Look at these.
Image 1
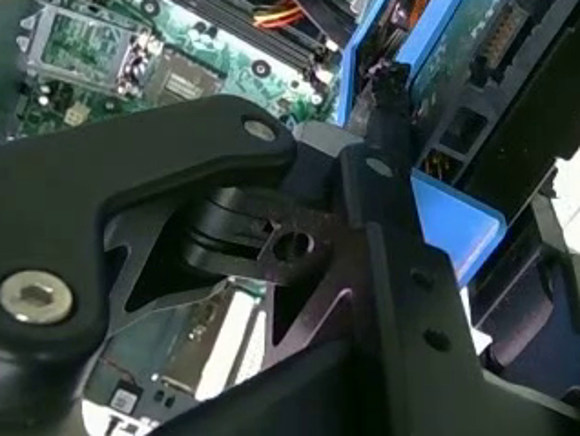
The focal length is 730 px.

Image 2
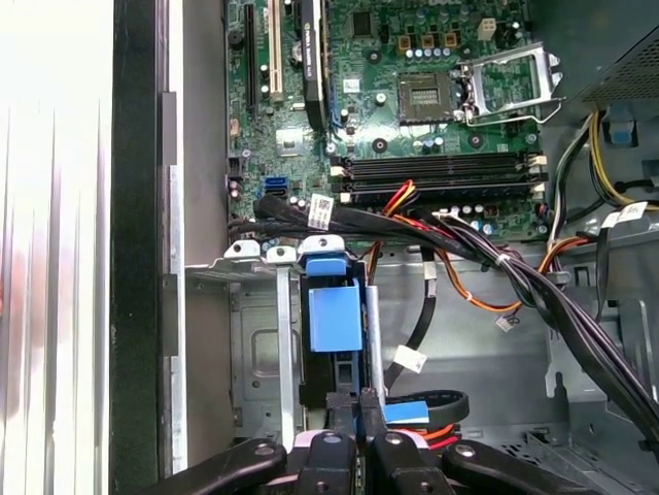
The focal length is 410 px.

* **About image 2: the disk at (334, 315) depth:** 16.8 cm
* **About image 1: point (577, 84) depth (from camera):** 11.9 cm
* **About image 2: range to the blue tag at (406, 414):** 15.8 cm
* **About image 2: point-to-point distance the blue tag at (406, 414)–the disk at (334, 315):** 4.7 cm
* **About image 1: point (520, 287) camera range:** 12.7 cm
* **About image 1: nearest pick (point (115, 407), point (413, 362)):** point (413, 362)
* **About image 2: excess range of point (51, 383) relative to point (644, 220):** 10.9 cm
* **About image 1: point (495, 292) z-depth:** 13.3 cm
